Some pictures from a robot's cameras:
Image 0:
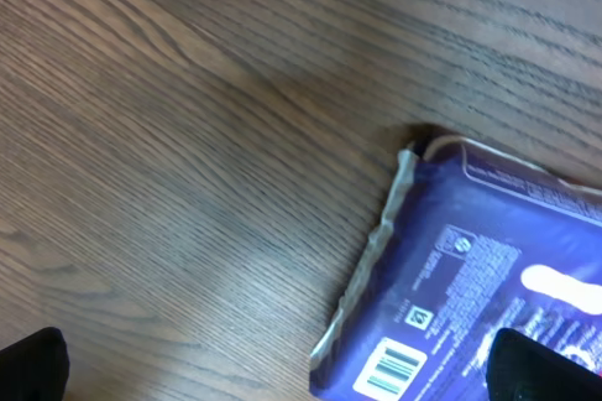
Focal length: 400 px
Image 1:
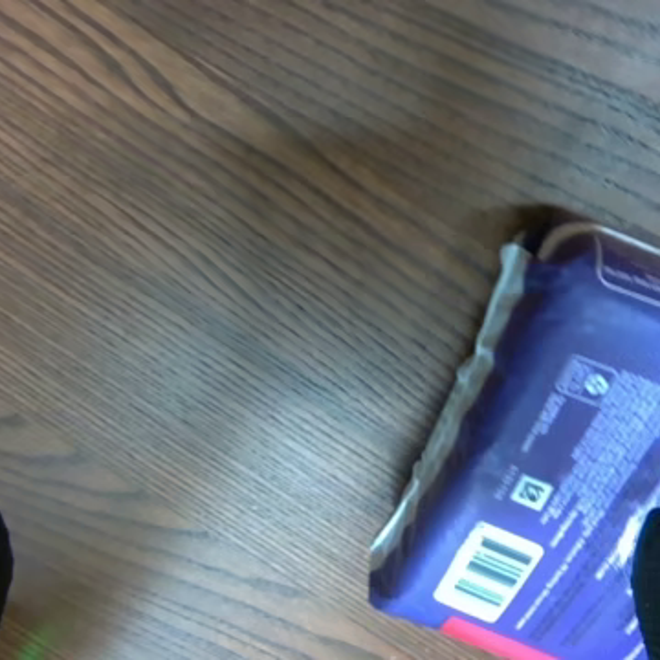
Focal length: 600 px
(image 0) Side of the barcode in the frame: right.
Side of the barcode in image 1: right.
